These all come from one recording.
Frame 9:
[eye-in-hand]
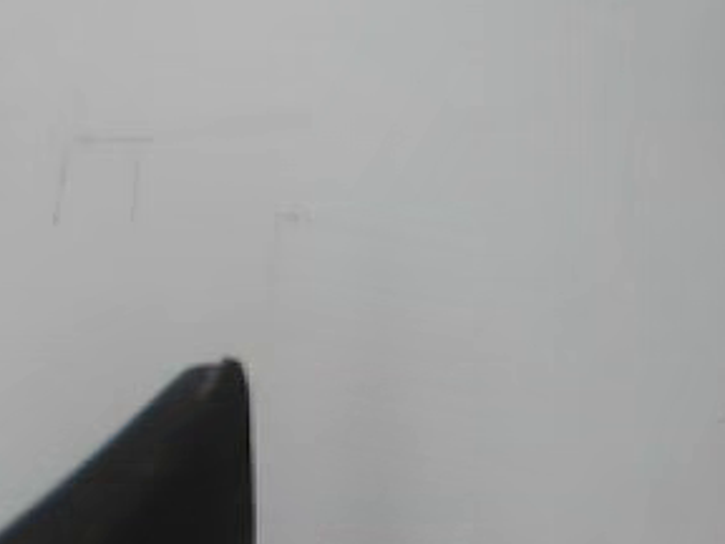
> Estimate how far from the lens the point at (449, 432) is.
Roughly 15.9 in
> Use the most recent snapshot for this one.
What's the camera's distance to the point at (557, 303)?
Roughly 17.0 in
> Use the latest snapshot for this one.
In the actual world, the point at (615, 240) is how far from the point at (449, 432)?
Roughly 3.9 in
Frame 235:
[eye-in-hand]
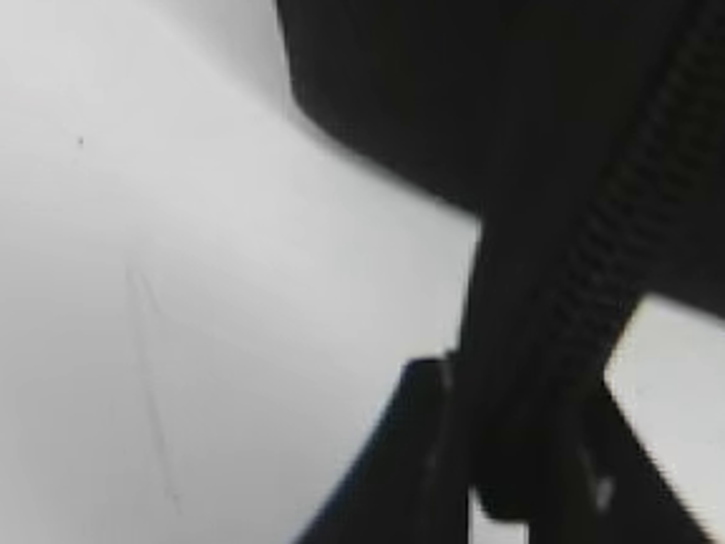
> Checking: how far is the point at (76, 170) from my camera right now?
Roughly 11.2 in
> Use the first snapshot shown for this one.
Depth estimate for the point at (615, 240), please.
Roughly 17.7 in
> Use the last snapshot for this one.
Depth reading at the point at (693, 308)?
Roughly 10.0 in
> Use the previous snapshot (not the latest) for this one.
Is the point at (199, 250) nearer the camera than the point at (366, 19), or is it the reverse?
The point at (199, 250)
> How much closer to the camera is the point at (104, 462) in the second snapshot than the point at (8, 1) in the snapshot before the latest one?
10.0 in
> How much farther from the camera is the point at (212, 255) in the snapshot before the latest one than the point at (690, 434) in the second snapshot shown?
7.8 in
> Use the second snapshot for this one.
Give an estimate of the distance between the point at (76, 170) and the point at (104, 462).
Roughly 2.5 in
